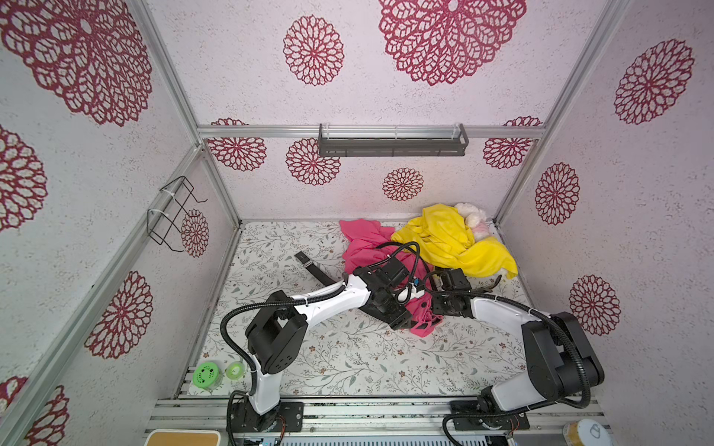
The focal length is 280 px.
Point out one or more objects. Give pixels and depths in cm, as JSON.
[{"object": "white pink plush toy", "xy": [482, 227], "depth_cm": 106.9}]
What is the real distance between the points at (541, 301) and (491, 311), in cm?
56.3
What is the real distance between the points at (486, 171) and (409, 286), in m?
0.648
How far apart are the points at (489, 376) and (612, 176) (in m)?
0.639
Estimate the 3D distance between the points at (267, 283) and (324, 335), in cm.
30.5
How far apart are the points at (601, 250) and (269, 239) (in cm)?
112.2
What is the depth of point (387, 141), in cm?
96.1
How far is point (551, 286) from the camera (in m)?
0.952
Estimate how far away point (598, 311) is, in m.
0.777
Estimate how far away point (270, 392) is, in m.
0.596
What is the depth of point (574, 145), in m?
0.859
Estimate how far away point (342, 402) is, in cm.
78.9
